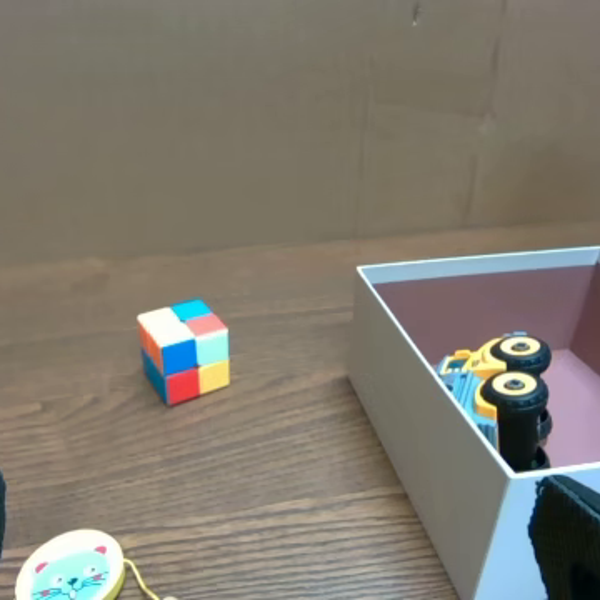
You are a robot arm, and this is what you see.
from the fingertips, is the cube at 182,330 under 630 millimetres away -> yes
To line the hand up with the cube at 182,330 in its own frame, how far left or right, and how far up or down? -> 60 millimetres to the left / 109 millimetres down
